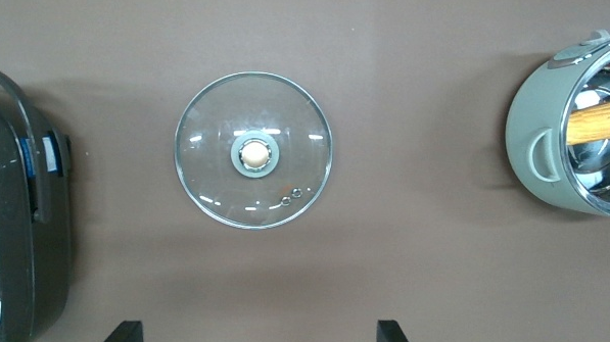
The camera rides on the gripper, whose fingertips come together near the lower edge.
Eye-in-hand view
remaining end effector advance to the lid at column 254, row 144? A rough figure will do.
About 16 in.
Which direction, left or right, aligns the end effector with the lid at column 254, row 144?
Left, judging by the image.
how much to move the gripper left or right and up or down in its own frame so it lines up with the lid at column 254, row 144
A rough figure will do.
Shift 1 in left and 3 in up.
